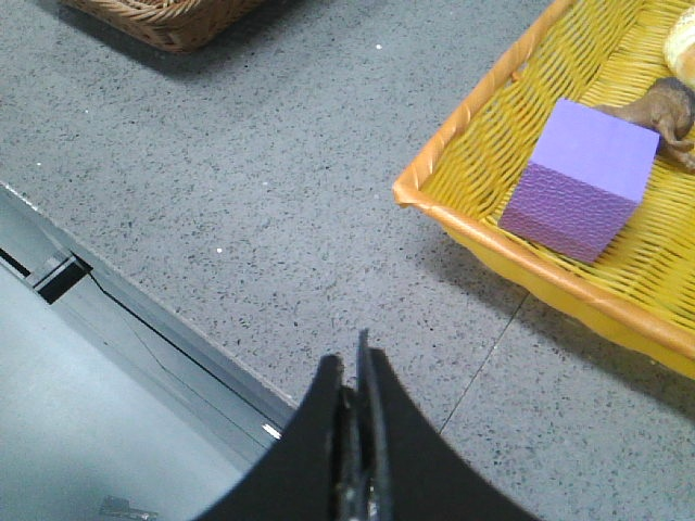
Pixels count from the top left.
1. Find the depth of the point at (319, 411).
9 cm
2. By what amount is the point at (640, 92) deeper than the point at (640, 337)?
17 cm
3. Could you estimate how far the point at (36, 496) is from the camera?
104 cm
